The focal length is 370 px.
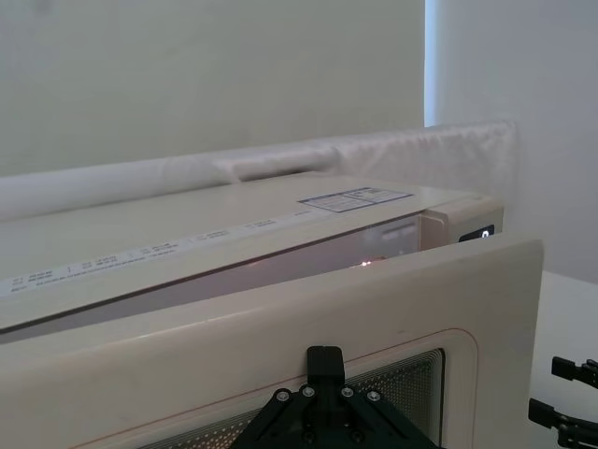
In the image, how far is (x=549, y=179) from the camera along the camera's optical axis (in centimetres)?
81.4

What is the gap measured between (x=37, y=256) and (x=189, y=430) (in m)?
0.168

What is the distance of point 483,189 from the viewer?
0.830 meters

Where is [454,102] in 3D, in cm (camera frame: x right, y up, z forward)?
(37.0, 29.7, 89.7)

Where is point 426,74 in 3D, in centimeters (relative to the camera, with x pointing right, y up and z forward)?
(29.7, 36.0, 88.2)

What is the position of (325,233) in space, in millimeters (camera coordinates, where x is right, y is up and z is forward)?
(16, -6, 252)

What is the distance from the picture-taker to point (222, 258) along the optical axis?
0.216 metres

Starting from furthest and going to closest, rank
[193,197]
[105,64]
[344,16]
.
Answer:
[344,16], [105,64], [193,197]

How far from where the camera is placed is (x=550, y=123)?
78.6 centimetres

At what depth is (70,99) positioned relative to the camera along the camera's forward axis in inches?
18.37

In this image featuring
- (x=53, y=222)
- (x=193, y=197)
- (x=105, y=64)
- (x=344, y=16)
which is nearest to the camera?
(x=53, y=222)

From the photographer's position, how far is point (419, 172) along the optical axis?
2.335 ft

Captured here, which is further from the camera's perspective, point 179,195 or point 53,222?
point 179,195

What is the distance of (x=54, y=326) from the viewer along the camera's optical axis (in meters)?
0.169

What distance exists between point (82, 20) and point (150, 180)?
0.225 metres

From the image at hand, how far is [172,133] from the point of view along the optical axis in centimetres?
55.1

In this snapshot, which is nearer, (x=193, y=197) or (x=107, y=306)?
(x=107, y=306)

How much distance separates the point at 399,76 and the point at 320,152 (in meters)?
0.382

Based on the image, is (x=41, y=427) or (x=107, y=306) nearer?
(x=41, y=427)

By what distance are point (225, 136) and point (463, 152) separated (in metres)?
0.494

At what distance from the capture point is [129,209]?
0.383 metres

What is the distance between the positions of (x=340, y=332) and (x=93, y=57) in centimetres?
49.1

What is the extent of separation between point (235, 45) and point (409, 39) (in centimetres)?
43.5
